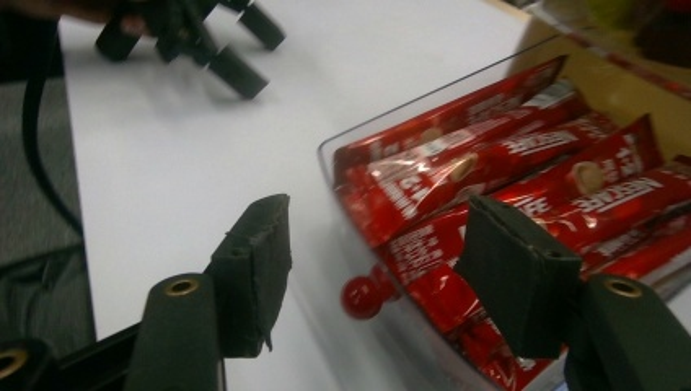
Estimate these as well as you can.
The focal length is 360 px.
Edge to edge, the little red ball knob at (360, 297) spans 0.6 inches.
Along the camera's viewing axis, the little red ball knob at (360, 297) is 5.4 inches out.
